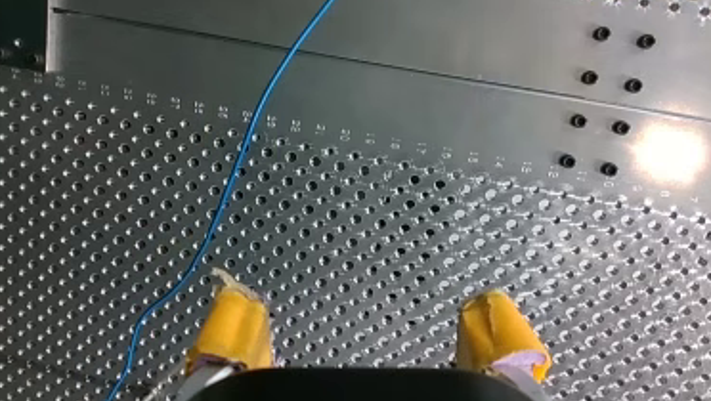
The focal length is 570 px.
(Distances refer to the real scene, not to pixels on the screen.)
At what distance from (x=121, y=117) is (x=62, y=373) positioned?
0.247 metres

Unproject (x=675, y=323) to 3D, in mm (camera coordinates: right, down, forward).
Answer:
(243, 94, 436)

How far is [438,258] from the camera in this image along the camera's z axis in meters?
0.450

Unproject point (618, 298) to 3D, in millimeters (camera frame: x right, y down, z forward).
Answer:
(200, 75, 438)

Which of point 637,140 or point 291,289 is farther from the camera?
point 291,289

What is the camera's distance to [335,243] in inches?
18.10

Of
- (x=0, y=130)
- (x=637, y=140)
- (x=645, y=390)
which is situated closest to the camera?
(x=637, y=140)

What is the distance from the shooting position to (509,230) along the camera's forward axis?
0.439m

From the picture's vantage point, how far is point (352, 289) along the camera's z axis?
1.528ft

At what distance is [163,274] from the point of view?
1.603ft

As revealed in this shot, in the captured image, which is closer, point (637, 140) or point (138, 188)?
point (637, 140)

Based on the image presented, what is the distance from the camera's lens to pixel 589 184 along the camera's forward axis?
1.395 ft

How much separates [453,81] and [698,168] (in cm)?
18.5

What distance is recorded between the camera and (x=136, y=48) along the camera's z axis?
0.453m

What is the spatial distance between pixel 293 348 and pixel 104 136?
0.765 ft

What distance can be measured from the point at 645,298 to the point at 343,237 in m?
0.235

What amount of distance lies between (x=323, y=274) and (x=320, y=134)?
11.3 centimetres

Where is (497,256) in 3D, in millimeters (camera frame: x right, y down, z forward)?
(110, 44, 444)

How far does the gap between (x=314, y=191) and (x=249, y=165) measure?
0.056 metres

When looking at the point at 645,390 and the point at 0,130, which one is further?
the point at 0,130

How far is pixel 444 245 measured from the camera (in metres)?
0.448

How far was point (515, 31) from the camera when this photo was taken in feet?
1.357

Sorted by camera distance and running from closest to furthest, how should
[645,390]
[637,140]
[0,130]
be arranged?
[637,140]
[645,390]
[0,130]
